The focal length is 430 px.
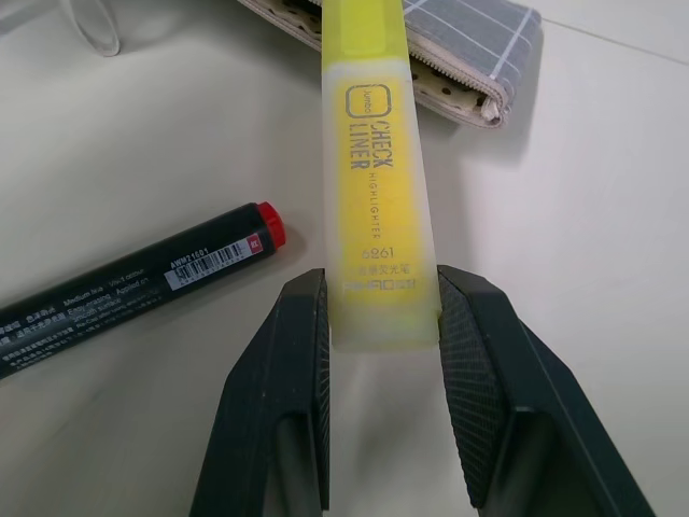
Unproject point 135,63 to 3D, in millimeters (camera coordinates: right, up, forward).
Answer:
(-94, 89, 193)

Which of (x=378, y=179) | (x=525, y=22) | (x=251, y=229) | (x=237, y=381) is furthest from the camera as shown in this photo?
(x=525, y=22)

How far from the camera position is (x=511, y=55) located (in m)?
0.171

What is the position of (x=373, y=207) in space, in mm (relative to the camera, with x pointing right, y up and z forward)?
(7, 11, 94)

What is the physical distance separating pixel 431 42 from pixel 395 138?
0.070 metres

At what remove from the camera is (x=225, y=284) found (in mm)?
144

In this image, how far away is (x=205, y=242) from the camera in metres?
0.132

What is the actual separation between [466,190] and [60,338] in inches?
5.93

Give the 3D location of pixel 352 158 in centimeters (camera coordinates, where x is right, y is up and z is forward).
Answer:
(0.3, 2.3, 9.9)

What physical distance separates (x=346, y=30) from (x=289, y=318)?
0.277ft

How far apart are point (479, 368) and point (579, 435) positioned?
0.015 m

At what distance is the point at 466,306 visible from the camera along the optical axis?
0.240 feet

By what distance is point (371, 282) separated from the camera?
89 mm

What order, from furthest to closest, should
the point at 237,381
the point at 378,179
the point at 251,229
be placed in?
1. the point at 251,229
2. the point at 378,179
3. the point at 237,381

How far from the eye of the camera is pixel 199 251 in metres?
0.131

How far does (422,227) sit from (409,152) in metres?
0.019

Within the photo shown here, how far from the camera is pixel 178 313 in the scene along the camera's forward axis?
0.138 metres

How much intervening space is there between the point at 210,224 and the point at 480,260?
3.77 inches

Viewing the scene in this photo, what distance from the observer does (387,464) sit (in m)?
0.108

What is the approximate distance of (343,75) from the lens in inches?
4.28

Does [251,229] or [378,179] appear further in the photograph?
[251,229]

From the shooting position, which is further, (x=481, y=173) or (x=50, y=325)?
(x=481, y=173)

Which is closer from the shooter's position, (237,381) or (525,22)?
(237,381)
